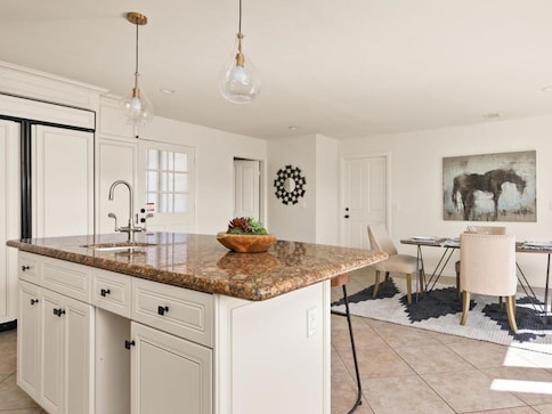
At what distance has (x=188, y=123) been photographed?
213 inches

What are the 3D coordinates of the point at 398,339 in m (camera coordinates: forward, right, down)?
(3.00, 1.04, 1.12)

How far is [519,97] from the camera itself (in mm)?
3781

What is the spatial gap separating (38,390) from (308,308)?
5.18ft

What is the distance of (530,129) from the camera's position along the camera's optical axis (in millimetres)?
4637

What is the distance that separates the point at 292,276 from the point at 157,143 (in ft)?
14.2

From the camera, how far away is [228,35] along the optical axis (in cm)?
260

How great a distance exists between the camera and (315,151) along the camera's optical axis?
6.04m

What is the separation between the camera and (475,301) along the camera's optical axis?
13.1 ft

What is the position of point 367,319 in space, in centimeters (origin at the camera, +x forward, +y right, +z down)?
(350, 90, 110)

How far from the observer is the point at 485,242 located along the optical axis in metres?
3.03

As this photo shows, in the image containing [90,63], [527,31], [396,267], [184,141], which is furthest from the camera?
[184,141]

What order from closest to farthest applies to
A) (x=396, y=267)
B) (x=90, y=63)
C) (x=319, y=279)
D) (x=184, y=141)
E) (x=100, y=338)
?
(x=319, y=279) → (x=100, y=338) → (x=90, y=63) → (x=396, y=267) → (x=184, y=141)

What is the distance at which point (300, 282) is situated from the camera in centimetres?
117

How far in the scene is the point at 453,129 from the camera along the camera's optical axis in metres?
5.28

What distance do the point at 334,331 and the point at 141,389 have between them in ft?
7.05

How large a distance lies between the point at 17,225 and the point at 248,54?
100 inches

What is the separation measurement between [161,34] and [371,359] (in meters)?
2.78

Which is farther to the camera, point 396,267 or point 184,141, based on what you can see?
point 184,141

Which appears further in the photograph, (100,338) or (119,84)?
(119,84)

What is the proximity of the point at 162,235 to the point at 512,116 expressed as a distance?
183 inches

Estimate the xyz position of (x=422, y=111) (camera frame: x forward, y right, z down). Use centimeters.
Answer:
(447, 187, -122)
